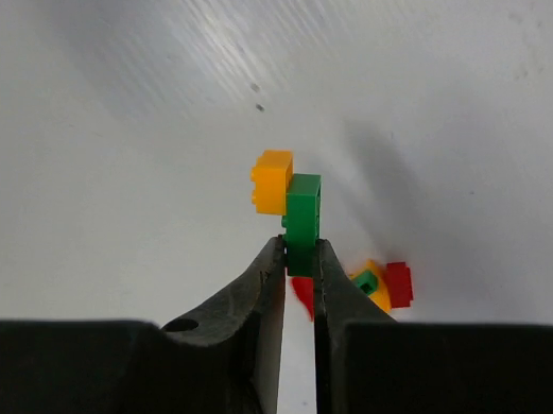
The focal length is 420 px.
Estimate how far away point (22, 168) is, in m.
0.217
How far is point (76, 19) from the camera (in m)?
0.184
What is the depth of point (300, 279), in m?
0.137
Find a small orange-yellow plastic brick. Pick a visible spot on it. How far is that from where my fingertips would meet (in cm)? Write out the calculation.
Where the fingertips would meet: at (300, 248), depth ≈ 14.9 cm
Small orange-yellow plastic brick: at (272, 172), depth ≈ 12.7 cm
Ahead = object depth − fingertip depth = 12.7 − 14.9 = -2.2 cm
Right of the fingertips ≈ -0.8 cm
Down from the fingertips ≈ -2.6 cm
Distance = √(ahead² + right² + down²) = √((-2.2)² + (-0.8)² + (-2.6)²) = 3.5 cm
